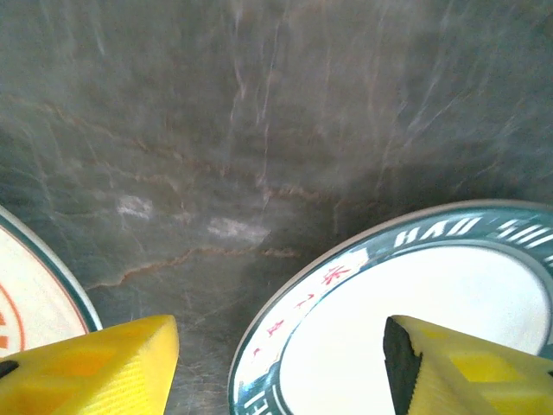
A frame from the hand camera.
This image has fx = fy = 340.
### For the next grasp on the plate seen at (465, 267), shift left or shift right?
right

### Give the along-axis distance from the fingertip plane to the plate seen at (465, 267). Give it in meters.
0.048 meters

